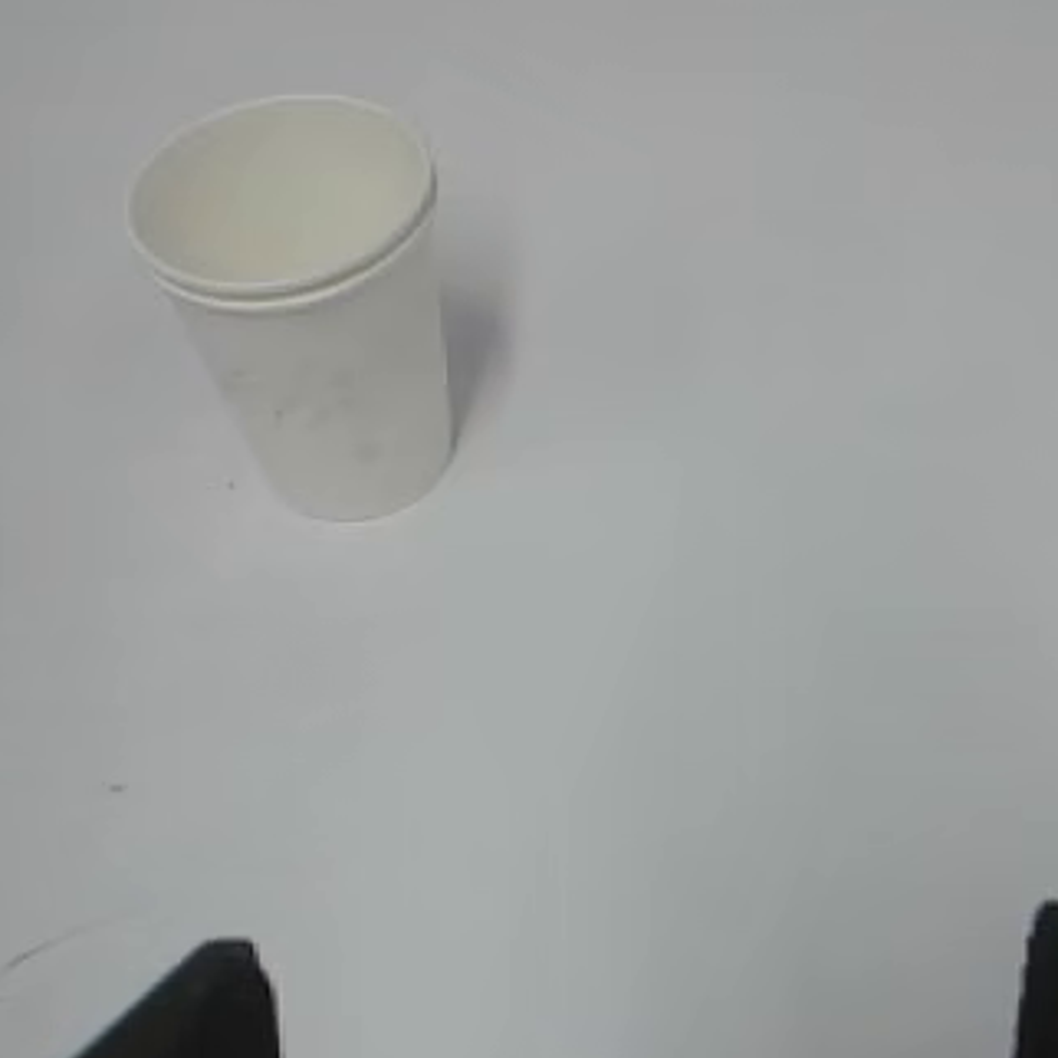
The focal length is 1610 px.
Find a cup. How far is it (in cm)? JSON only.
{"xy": [300, 303], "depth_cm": 36.2}
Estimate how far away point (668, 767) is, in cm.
38.2
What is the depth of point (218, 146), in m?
0.393
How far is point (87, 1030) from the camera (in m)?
0.349
